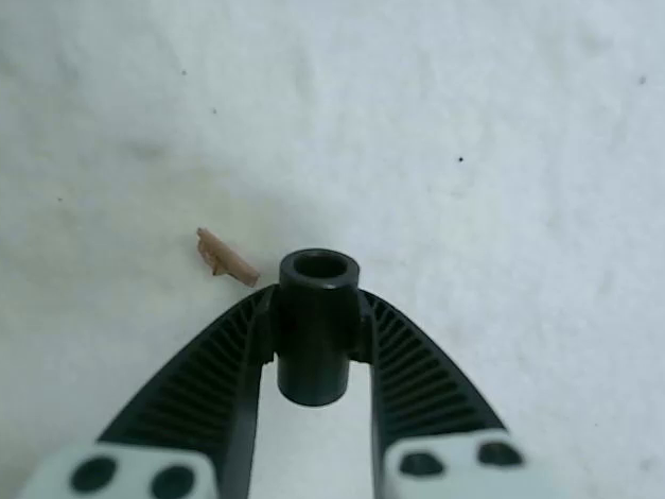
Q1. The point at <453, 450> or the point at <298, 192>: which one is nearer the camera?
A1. the point at <453, 450>

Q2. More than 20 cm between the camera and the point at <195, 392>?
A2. no

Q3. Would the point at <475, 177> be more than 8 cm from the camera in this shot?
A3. yes

